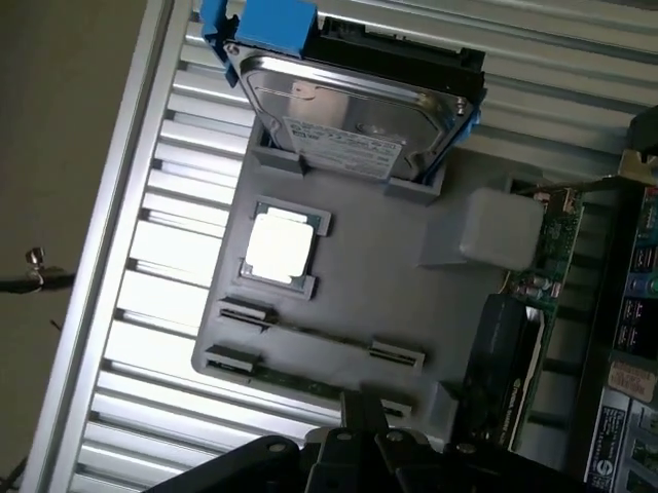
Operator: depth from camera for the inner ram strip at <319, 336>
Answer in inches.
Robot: Its depth is about 11.0 in.
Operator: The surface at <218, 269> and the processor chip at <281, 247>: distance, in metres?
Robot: Around 0.054 m, point to point.
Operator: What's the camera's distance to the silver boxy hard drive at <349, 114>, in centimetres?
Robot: Its depth is about 17.9 cm.
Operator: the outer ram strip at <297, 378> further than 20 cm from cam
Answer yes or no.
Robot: yes
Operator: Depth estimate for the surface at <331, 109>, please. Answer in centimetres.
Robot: Depth: 17.9 cm.
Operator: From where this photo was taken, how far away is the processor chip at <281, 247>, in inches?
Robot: 11.2 in.
